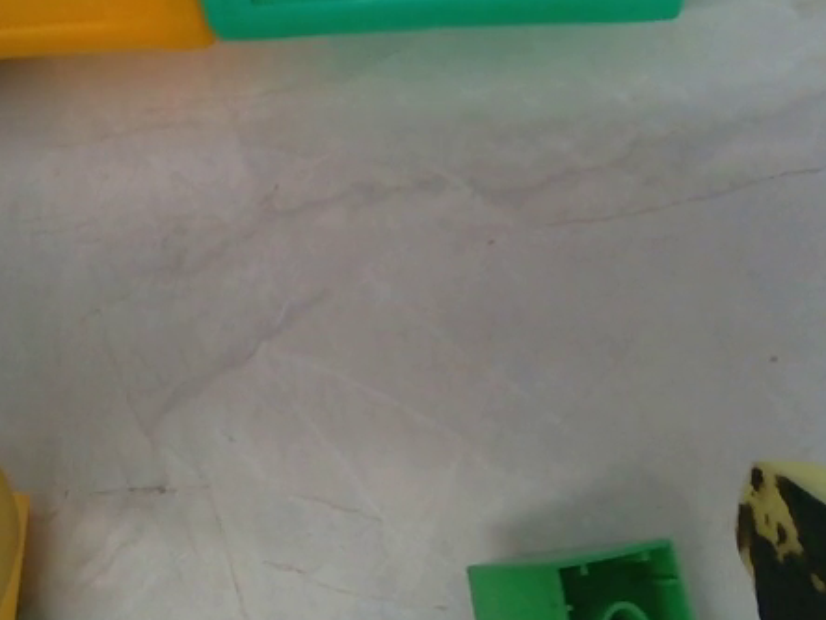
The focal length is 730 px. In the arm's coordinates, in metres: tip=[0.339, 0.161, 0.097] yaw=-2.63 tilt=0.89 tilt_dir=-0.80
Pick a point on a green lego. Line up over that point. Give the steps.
Green lego: pixel (609, 609)
Where the gripper would land: (487, 510)
Offset right in the image ≈ 0.025 m
Offset up in the image ≈ -0.019 m
Image right, in the arm's axes = (cos(yaw), sin(yaw)) = (cos(-2.63), sin(-2.63)) = (-0.872, -0.490)
Image up, in the arm's axes = (-sin(yaw), cos(yaw)) = (0.490, -0.872)
Move = offset right · image right + offset up · image up = 0.025 · (-0.872, -0.490) + (-0.019) · (0.490, -0.872) = (-0.031, 0.004) m
Target = tip + move = (0.339, 0.161) + (-0.031, 0.004) = (0.308, 0.165) m
Distance to move = √((-0.031)² + 0.004²) = 0.031 m
Lined up already (within 0.02 m)? 0.031 ≥ 0.02, so no
